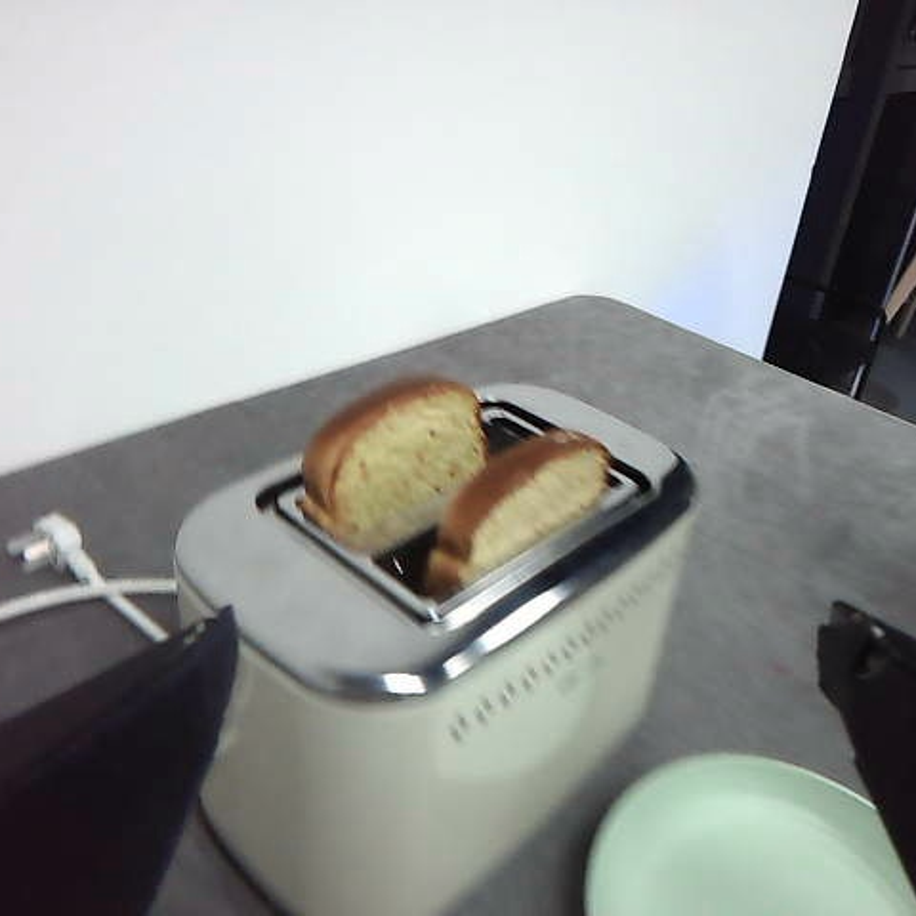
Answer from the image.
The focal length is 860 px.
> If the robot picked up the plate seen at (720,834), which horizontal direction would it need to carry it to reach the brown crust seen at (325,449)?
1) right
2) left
2
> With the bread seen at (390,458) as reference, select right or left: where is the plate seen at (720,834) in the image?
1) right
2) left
1
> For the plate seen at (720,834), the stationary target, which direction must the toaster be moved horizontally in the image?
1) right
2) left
1
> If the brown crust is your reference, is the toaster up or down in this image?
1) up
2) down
2
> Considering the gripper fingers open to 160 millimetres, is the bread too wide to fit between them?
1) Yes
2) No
2
